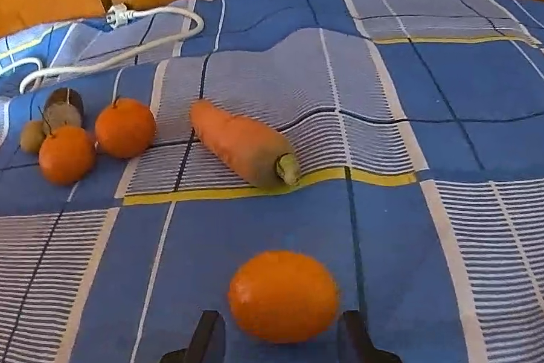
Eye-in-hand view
**Question:** Sorting objects by depth in ascending order, with depth measured from the camera, which comes last, the carrot located at 246,144 or the large orange located at 282,296?
**Answer:** The carrot.

**Question:** To make 'the large orange located at 282,296 is ___ the camera than the carrot located at 246,144' true, which would you put in the blank, closer to or farther from?
**Answer:** Closer to.

